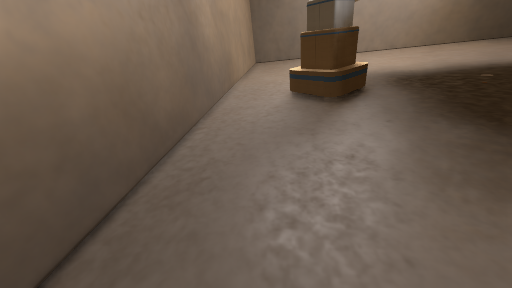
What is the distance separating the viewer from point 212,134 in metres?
1.23

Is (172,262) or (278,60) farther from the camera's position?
(278,60)

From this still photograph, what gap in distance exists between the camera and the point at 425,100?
1353 millimetres

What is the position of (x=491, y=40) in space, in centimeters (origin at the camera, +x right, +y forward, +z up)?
(401.1, 358.6, 176.3)

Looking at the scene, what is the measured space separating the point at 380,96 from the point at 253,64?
9.692 ft

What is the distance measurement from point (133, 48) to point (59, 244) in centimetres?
71.1

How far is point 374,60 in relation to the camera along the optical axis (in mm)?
3031

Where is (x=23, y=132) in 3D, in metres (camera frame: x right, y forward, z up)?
(-0.533, 0.482, 0.026)

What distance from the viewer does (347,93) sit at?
168.6 centimetres

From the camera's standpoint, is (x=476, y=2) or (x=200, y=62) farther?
(x=476, y=2)

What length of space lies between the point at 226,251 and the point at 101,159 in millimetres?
500

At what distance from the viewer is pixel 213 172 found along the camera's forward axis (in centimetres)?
87.1

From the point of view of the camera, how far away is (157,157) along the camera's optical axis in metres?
0.97

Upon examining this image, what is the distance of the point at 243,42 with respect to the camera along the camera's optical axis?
3152mm

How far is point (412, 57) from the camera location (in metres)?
2.90

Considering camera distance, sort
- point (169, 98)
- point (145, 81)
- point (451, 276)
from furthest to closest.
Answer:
point (169, 98), point (145, 81), point (451, 276)

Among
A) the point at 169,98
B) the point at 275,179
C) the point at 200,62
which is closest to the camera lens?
the point at 275,179

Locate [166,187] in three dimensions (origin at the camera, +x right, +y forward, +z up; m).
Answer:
(-0.345, 0.812, -0.168)

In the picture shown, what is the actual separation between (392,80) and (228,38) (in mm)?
1690

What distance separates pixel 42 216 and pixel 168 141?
589mm

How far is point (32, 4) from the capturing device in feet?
1.68

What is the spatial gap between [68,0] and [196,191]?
2.239 ft

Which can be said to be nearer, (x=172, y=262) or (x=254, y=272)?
(x=254, y=272)
